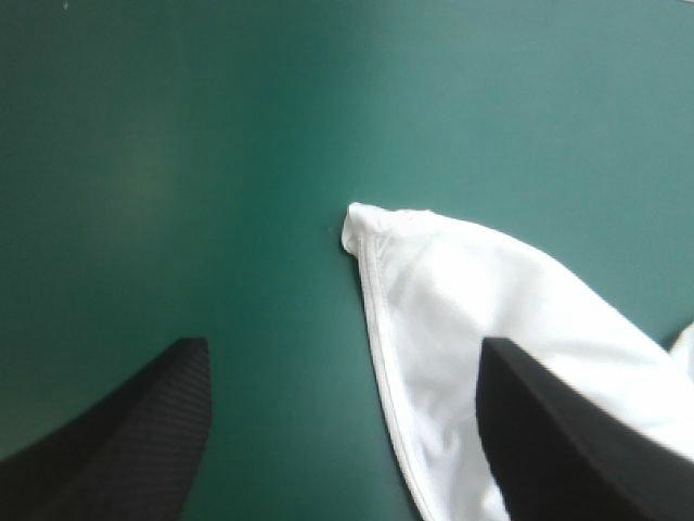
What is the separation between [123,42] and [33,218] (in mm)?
128

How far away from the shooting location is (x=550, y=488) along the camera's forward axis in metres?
0.084

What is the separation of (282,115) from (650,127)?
23.4cm

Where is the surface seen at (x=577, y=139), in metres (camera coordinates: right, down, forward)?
(0.146, -0.059, 0.336)

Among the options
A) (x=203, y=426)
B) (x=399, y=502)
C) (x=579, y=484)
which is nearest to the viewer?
(x=579, y=484)

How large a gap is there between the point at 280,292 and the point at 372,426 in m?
0.078

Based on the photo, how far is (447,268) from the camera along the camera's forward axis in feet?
0.876

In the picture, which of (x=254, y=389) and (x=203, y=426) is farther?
(x=254, y=389)

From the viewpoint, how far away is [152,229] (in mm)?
282

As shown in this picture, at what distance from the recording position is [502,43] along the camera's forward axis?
368 millimetres

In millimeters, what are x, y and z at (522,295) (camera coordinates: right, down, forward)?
(86, 30, 257)

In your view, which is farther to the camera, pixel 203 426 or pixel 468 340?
pixel 468 340

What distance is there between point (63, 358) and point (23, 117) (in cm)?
14.5

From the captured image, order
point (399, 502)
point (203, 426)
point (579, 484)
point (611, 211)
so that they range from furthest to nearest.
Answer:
point (611, 211), point (399, 502), point (203, 426), point (579, 484)

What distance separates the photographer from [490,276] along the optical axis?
26.5 centimetres

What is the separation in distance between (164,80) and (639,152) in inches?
11.64

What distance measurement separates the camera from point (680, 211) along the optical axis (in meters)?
0.320

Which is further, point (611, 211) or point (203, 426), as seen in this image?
point (611, 211)

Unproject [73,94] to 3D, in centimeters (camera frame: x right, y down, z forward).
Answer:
(-15.8, -8.1, 31.6)

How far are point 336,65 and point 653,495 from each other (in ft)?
1.041

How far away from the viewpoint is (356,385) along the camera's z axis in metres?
0.256

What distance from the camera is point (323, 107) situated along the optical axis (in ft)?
1.079

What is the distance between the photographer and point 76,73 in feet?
1.061
